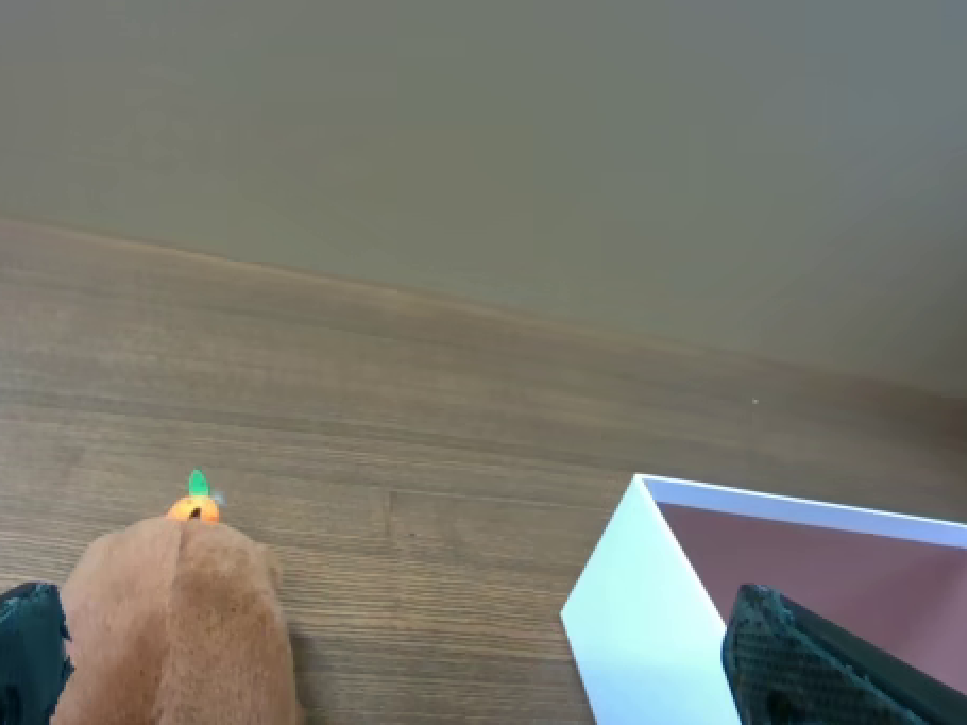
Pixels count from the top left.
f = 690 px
Hey, is the plush near (181,658) within 50 millimetres of your fingertips right now? Return a boolean. Answer: false
